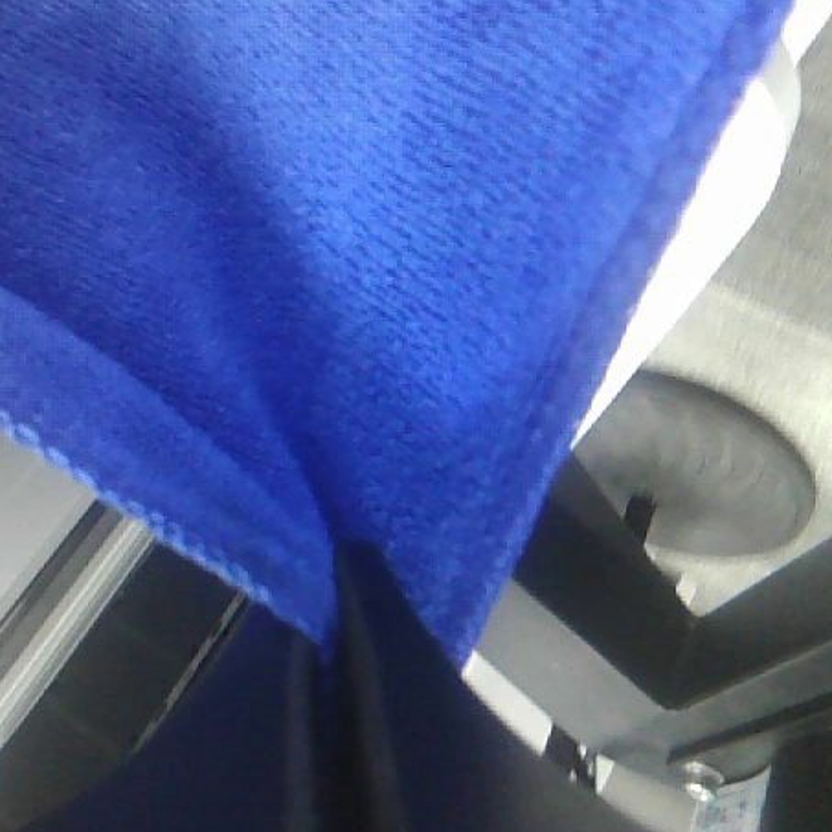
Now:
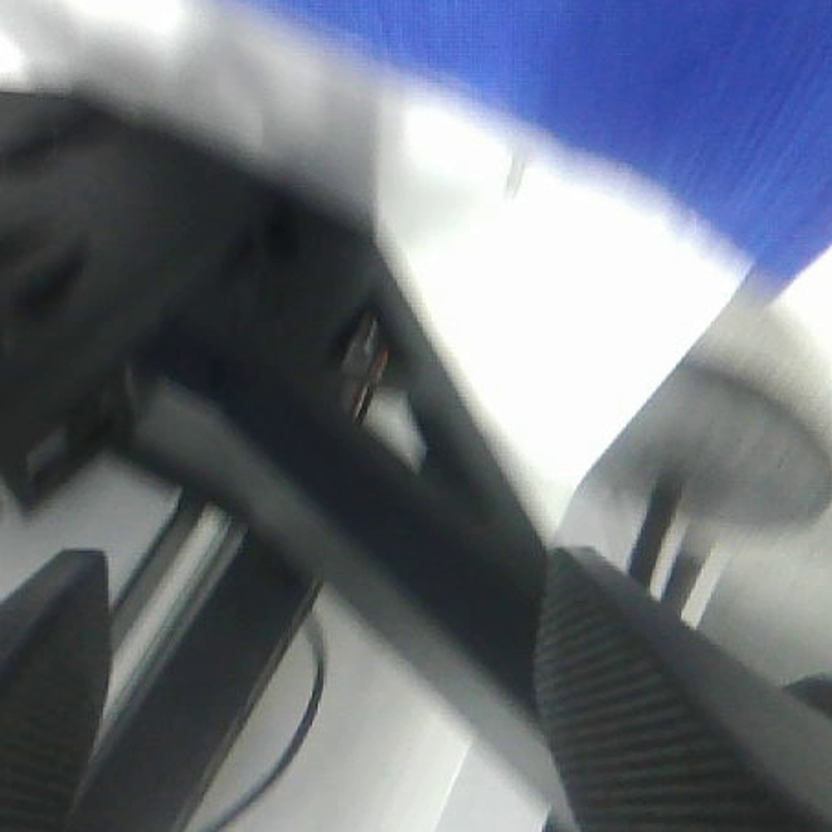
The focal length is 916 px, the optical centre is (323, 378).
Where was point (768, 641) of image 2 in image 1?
hidden
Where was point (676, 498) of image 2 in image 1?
[649, 522]
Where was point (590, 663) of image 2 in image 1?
on the gripper
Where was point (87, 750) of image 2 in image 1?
on the gripper
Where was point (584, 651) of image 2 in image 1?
on the gripper
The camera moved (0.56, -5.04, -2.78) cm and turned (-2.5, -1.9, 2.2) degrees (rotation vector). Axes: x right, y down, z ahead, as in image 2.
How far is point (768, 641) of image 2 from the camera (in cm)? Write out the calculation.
Same point in image 1: hidden, so can't triangulate
Depth ≈ 188.2 cm
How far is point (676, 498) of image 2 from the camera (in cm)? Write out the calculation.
Same point in image 1: (649, 522)
Lens distortion: small
Without the rotation = (649, 522) rotated by (2.5, 1.9, -2.2) degrees = (686, 470)
Shift in y = 470 − 498 = -28 px
Pixels from centre = 470 − 378 = 92 px
Depth = (focal length × move down − pixels from centre × move ahead) ÷ shift = (916 × (-5.04) − 92 × (-2.78)) ÷ (-28) = (-4616.64 − (-255.76)) ÷ (-28) = -4360.88 ÷ (-28) = 155.7 cm
